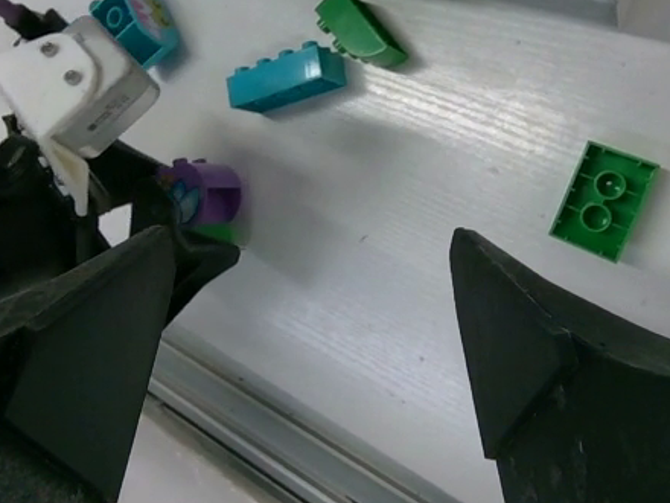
**Question:** Which vertical rule-of-thirds line is the green square lego at 605,200 nearer to: left or right?
**Answer:** right

**Question:** If the camera were rotated 180 degrees about its viewing axis, would the green square lego at 605,200 appear to the left of the gripper?
**Answer:** yes

**Question:** If a box is put right beside the green sloped lego at 361,28 on its left-hand side in the picture, is it horizontally closer to the round teal lego at 139,22 than the green sloped lego at 361,28 is?
**Answer:** yes

